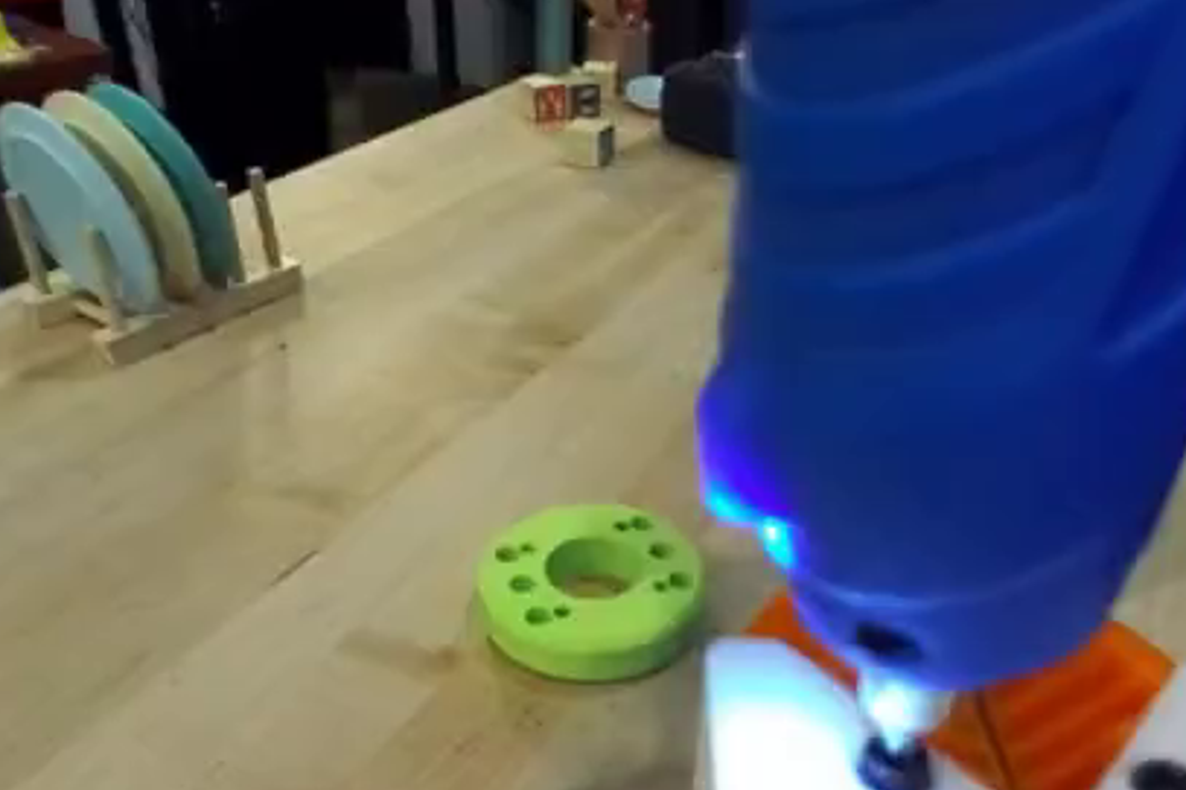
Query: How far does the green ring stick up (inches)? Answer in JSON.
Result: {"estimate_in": 0.8}
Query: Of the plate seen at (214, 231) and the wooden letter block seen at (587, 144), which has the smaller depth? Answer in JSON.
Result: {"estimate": "plate"}
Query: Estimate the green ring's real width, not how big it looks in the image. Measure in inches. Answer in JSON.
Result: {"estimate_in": 3.3}
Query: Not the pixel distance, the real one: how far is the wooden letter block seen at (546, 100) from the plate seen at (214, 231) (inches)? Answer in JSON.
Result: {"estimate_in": 16.6}
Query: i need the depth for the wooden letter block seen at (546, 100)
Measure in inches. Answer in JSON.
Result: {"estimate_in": 36.0}
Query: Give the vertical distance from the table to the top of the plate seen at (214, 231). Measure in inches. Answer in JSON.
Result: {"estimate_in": 4.5}
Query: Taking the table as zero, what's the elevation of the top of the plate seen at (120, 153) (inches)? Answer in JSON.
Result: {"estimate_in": 4.5}
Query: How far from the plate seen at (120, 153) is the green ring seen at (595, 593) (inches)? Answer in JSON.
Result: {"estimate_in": 13.3}
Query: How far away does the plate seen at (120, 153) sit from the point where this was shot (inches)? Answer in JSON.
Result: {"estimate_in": 20.8}
